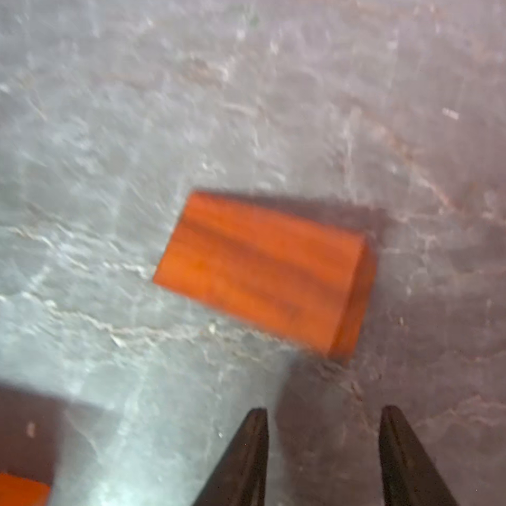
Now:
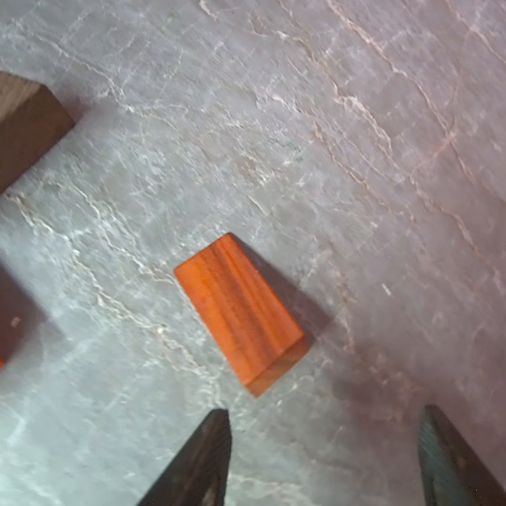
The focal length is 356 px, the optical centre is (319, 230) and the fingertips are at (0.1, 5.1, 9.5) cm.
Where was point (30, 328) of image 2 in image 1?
[55, 425]
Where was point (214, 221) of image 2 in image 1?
[196, 160]
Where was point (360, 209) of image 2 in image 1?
[365, 37]
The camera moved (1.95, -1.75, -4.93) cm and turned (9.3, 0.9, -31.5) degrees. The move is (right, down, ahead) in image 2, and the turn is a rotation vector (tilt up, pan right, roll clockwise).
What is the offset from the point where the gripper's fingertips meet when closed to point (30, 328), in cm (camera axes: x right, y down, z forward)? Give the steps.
Match in image 1: (55, 425)
Lens distortion: small
With the camera's turn undone = (55, 425) rotated by (-9.3, -0.9, 31.5) degrees = (-58, 316)
Disparity in x = -58 − 30 = -88 px
Pixels from centre = -58 − 319 = -377 px
Depth = (focal length × move right − pixels from centre × move ahead) ÷ disparity = (356 × 1.95 − (-377) × (-4.93)) ÷ (-88) = (694.2 − 1858.61) ÷ (-88) = -1164.41 ÷ (-88) = 13.2 cm
Right of the camera ≈ -10.8 cm
Down from the camera ≈ 3.5 cm
From the fingertips = (right, down, depth) − fingertips = (-10.8, 3.5, 13.2) − (0.1, 5.1, 9.5) = (-10.9, -1.6, 3.7) cm
Would closing now pinch that exact spot? no
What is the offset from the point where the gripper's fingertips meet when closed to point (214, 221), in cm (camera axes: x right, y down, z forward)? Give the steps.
Match in image 1: (196, 160)
Lens distortion: small
With the camera's turn undone = (196, 160) rotated by (-9.3, -0.9, 31.5) degrees = (232, 162)
Disparity in y = 162 − 221 = -59 px
Pixels from centre = 162 − 230 = -68 px
Depth = (focal length × move down − pixels from centre × move ahead) ÷ disparity = (356 × (-1.75) − (-68) × (-4.93)) ÷ (-59) = (-623 − 335.24) ÷ (-59) = -958.24 ÷ (-59) = 16.2 cm
Right of the camera = (x − centre x) × depth ÷ focal length = (214 − 319) × 16.2 ÷ 356 = -4.8 cm
Down from the camera = (y − centre y) × depth ÷ focal length = (221 − 230) × 16.2 ÷ 356 = -0.4 cm
From the fingertips = (right, down, depth) − fingertips = (-4.8, -0.4, 16.2) − (0.1, 5.1, 9.5) = (-4.9, -5.5, 6.7) cm
Would closing now pinch that exact spot? no
